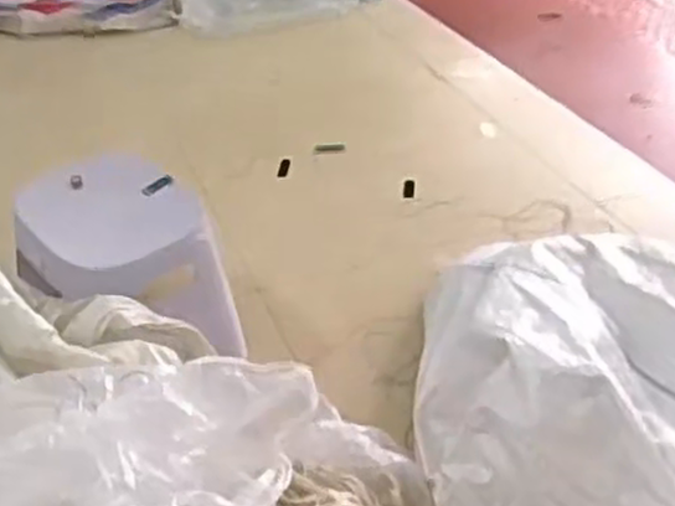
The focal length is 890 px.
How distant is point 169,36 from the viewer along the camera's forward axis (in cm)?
235.2

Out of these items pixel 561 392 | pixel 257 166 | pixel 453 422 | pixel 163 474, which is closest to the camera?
pixel 163 474

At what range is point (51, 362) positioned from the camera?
40.26 inches

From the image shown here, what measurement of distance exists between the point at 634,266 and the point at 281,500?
52.0cm

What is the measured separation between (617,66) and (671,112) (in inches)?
8.11

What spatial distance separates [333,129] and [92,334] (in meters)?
0.896

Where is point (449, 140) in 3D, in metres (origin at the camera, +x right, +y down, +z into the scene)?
(0.214, -0.220, 1.790)

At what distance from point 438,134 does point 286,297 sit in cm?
52.2

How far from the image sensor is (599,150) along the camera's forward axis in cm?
170.5

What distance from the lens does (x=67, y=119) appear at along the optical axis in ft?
6.604

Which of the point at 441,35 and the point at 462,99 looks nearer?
the point at 462,99

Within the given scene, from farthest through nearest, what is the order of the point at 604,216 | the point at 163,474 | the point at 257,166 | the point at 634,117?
1. the point at 634,117
2. the point at 257,166
3. the point at 604,216
4. the point at 163,474

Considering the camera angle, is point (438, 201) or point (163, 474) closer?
point (163, 474)

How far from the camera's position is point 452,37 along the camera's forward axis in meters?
2.167

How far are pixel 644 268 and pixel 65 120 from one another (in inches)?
53.45

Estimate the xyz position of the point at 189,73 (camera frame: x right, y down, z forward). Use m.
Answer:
(-0.368, -0.448, 2.183)

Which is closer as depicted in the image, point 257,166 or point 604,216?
point 604,216

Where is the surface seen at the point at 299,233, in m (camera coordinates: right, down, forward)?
(-0.070, -0.035, 1.611)

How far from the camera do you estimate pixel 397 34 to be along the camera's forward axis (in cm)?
221.2

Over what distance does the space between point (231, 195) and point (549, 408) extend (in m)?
0.855

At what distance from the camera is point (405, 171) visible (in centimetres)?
168.2

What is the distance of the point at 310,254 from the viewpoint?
5.172ft

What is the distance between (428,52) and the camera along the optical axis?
2.101 metres
